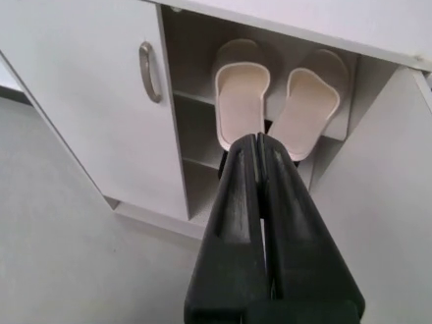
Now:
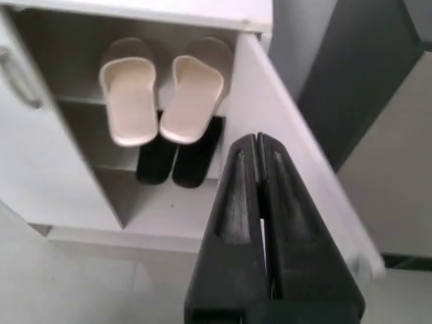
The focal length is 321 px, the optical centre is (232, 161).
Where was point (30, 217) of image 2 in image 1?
[107, 191]
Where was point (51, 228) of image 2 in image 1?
[120, 203]
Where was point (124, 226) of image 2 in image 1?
[190, 217]
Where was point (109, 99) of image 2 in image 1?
[219, 101]
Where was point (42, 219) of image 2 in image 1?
[117, 195]
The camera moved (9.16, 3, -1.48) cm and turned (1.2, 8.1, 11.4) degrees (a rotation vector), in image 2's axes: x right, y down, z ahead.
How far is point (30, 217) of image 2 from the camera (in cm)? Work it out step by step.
Match in image 1: (107, 191)
Lens distortion: small
With the camera's turn undone = (107, 191) rotated by (-1.2, -8.1, -11.4) degrees = (61, 231)
Disparity in x = 61 - 30 = 31 px
Pixels from centre = 61 - 232 = -171 px
Depth = (focal length * move right - pixels from centre * move ahead) / disparity = (321 * 9.16 - (-171) * (-1.48)) / 31 = (2940.36 - 253.08) / 31 = 2687.28 / 31 = 86.7 cm
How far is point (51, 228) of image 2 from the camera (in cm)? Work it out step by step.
Match in image 1: (120, 203)
Lens distortion: small
With the camera's turn undone = (120, 203) rotated by (-1.2, -8.1, -11.4) degrees = (78, 240)
Disparity in x = 78 - 51 = 27 px
Pixels from centre = 78 - 232 = -154 px
Depth = (focal length * move right - pixels from centre * move ahead) / disparity = (321 * 9.16 - (-154) * (-1.48)) / 27 = (2940.36 - 227.92) / 27 = 2712.44 / 27 = 100.5 cm
